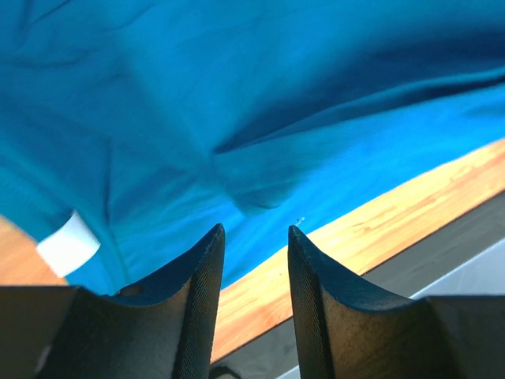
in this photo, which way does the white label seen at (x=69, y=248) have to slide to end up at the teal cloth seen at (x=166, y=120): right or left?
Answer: right
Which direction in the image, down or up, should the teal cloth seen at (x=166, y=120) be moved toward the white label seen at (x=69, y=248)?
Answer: down
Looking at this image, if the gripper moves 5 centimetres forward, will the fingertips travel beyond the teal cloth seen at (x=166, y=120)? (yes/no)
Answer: yes
